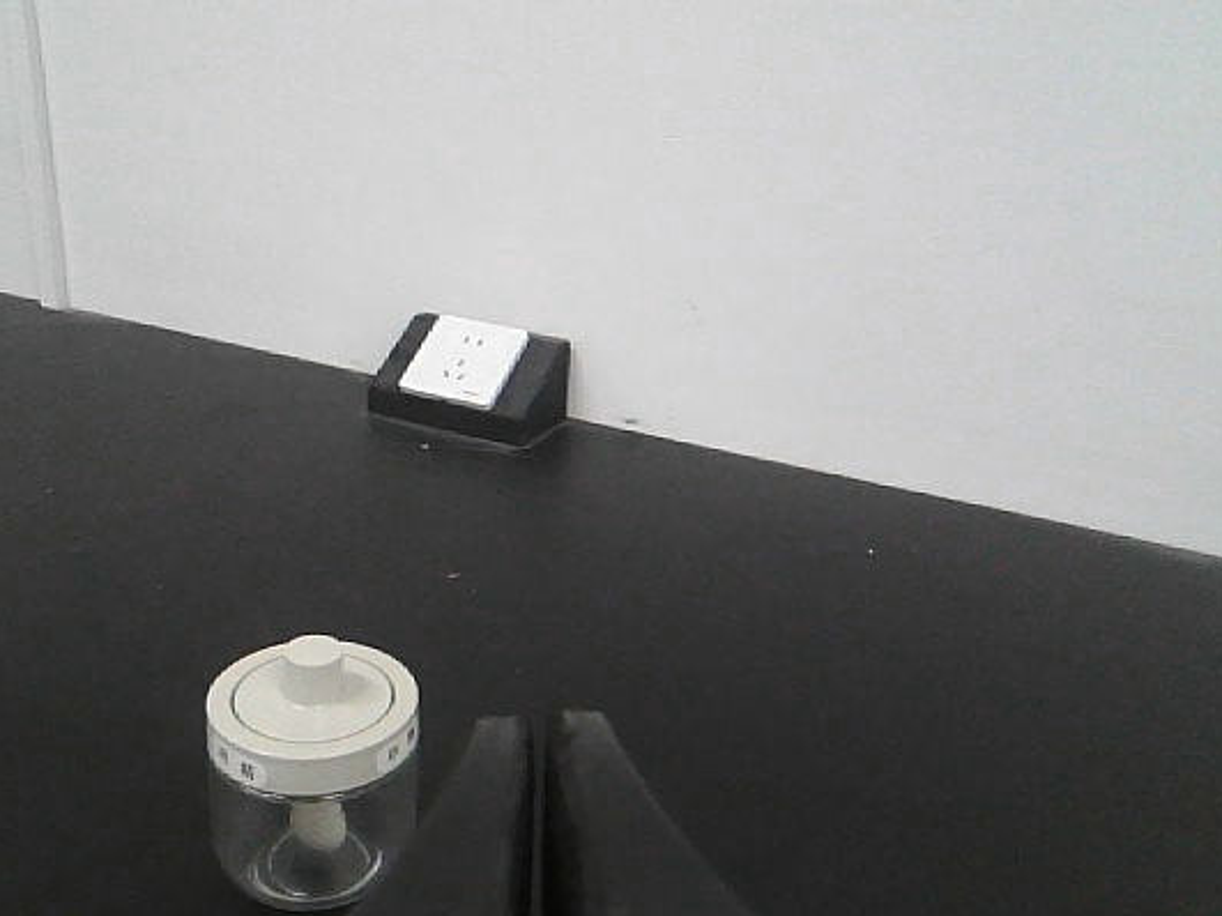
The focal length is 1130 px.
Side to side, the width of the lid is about 7.6 cm.
